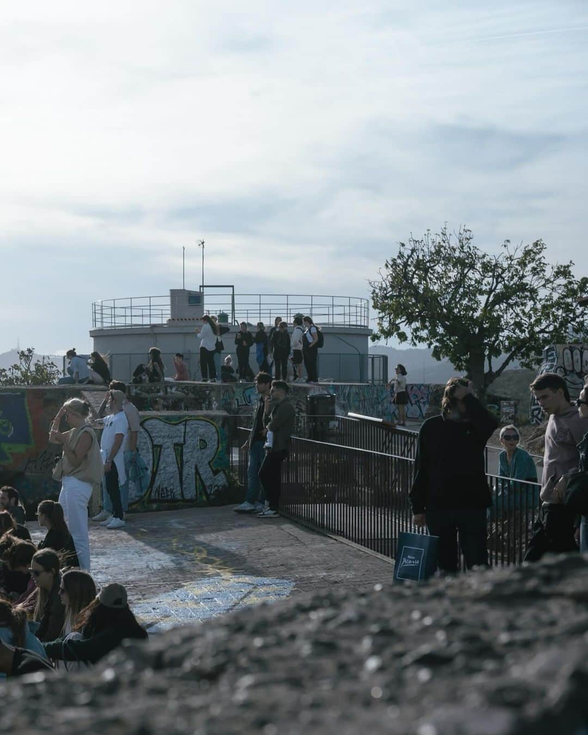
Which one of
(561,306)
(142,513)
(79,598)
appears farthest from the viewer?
(561,306)

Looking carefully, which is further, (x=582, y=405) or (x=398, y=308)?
(x=398, y=308)

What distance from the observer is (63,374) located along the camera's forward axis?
38.5 meters

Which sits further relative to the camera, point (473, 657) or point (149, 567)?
point (149, 567)

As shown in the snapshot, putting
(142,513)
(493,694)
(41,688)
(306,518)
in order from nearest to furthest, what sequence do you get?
1. (493,694)
2. (41,688)
3. (306,518)
4. (142,513)

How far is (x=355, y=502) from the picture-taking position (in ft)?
34.0

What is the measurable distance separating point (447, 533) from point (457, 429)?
2.25 ft

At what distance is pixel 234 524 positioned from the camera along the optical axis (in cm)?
1216

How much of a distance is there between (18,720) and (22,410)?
64.7 ft

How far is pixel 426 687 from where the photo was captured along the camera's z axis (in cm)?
137

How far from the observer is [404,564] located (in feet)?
20.5

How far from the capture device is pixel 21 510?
34.9 ft

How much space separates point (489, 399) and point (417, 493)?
34.6 meters

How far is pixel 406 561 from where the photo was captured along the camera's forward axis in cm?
624

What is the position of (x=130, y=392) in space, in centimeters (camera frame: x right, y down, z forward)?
(-350, 53, 2072)

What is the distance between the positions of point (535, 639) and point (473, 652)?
3.9 inches

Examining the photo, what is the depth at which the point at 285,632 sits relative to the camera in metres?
1.75

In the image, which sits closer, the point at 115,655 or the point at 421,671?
the point at 421,671

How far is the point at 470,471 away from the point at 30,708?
4.99 m

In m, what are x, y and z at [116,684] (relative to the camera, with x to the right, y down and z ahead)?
(-0.29, 0.51, 1.55)

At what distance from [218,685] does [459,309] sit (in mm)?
42004

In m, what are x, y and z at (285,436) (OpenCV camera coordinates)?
(-0.10, 0.85, 11.74)

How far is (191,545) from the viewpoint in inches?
423
